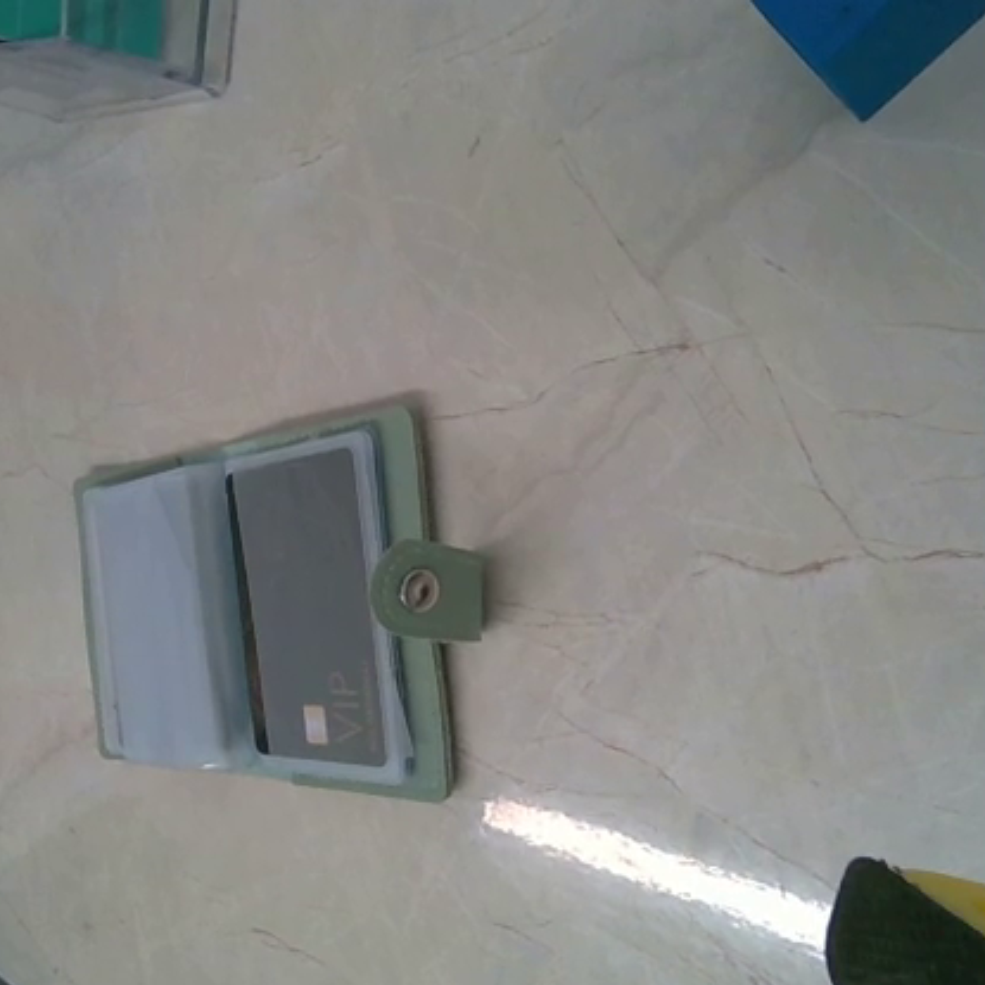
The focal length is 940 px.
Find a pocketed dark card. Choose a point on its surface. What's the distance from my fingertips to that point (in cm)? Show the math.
Where the fingertips would meet: at (378, 924), depth ~ 9.3 cm
Pocketed dark card: at (297, 539), depth ~ 26.2 cm
Forward = object depth - fingertip depth = 26.2 - 9.3 = 16.9 cm
Right of the fingertips ~ -2.0 cm
Down from the fingertips ~ -4.4 cm
Total distance = sqrt(forward**2 + right**2 + down**2) = sqrt(16.9**2 + (-2.0)**2 + (-4.4)**2) = 17.6 cm
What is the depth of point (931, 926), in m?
0.077
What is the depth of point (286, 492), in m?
0.264
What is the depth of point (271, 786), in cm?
29.6
